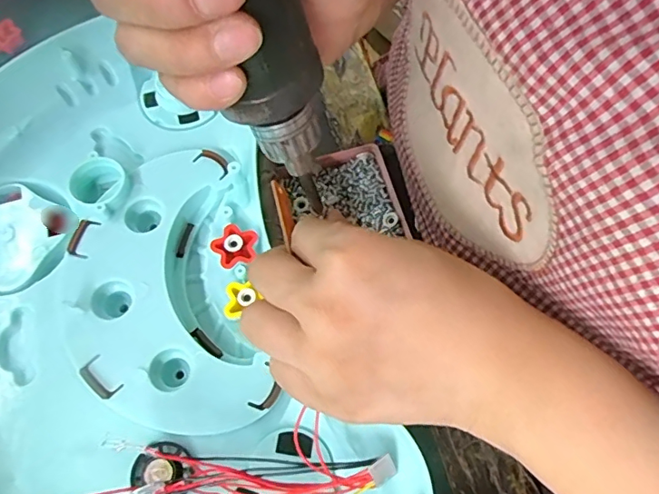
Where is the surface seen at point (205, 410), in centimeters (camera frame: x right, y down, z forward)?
(-6.0, 7.9, 24.5)

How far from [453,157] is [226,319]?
14.7 centimetres

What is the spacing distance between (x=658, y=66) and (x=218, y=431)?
0.728 feet

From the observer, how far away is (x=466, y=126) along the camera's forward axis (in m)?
0.209

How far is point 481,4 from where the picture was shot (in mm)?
167

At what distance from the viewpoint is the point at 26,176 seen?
30.1 cm

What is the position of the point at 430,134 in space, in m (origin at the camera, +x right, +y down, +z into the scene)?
(0.048, -0.053, 0.240)

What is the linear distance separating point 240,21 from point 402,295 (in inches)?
4.07

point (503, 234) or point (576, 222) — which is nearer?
point (576, 222)

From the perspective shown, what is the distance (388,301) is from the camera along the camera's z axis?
0.588 feet

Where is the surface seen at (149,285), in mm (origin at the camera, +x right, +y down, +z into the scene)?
(-96, 21, 270)

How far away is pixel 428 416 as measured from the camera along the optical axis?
7.54 inches

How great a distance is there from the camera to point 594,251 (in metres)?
0.158

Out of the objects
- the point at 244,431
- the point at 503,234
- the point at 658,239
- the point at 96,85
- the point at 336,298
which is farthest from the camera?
the point at 96,85

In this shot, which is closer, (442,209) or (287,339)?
(287,339)

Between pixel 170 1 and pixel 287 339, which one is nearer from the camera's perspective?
pixel 170 1

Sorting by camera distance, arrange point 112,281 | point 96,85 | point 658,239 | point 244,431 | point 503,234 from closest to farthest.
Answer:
point 658,239, point 503,234, point 244,431, point 112,281, point 96,85

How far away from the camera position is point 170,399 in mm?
246

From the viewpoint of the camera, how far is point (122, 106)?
0.320 metres

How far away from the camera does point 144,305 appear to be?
0.875ft

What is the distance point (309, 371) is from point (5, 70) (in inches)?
9.85

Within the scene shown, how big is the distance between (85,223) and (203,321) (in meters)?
0.085

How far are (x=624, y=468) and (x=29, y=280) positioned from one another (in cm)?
28.6
